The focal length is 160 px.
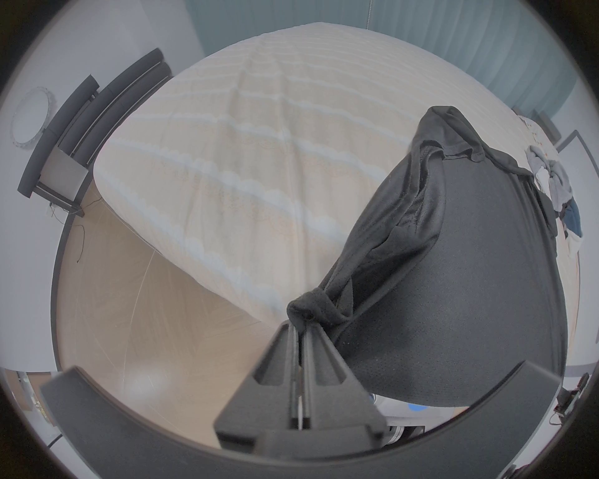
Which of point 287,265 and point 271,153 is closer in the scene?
point 287,265

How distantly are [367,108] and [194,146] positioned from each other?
235mm

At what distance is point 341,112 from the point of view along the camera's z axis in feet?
0.56

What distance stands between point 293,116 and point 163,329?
0.87m

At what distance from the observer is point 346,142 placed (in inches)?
6.11

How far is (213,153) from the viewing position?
0.16m

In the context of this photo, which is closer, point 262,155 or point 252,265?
point 252,265

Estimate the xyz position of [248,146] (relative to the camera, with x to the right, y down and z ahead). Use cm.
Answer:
(-5.5, -10.3, 15.9)

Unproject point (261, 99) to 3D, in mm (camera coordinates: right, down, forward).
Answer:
(-53, -199, 184)

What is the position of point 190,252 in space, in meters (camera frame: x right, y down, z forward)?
(-0.101, 0.012, 0.134)

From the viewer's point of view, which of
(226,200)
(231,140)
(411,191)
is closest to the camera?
(411,191)

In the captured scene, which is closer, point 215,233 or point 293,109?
point 215,233

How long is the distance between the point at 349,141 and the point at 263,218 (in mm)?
125

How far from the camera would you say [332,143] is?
0.509 feet

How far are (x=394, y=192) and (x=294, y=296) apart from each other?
0.12 m

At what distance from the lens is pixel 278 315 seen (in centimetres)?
12.1

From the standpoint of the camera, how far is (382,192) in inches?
4.86

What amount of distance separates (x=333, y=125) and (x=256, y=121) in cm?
9.4

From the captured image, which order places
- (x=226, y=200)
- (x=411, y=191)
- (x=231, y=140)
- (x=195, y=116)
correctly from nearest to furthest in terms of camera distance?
(x=411, y=191), (x=226, y=200), (x=231, y=140), (x=195, y=116)

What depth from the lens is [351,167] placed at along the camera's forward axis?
14.6 centimetres

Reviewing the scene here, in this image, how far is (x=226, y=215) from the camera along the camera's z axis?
13.7cm

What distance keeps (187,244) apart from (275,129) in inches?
6.13

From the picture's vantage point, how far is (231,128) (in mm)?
169
